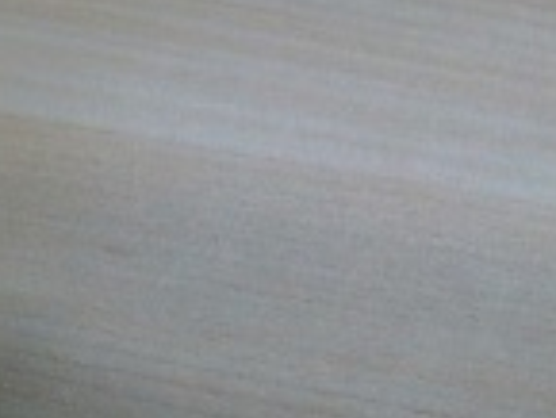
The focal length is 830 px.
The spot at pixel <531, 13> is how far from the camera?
130 mm
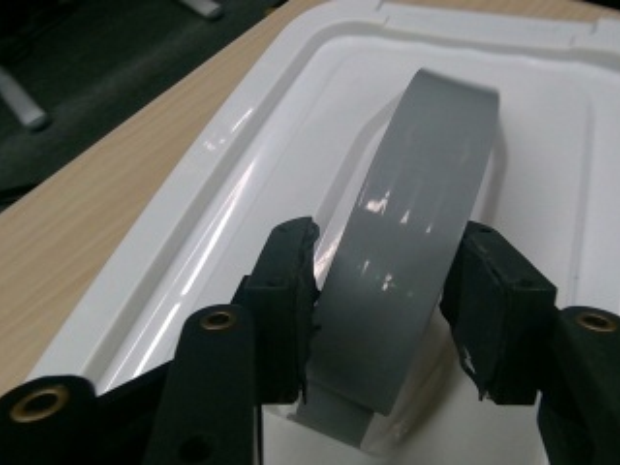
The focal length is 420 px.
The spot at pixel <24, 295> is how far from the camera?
309 mm
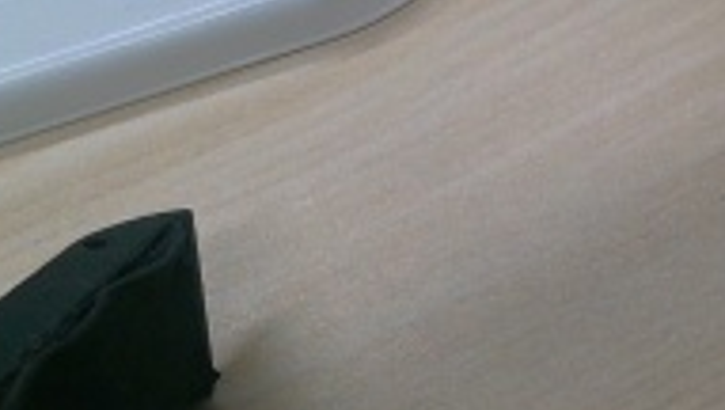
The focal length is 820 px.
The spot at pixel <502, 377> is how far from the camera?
98 mm
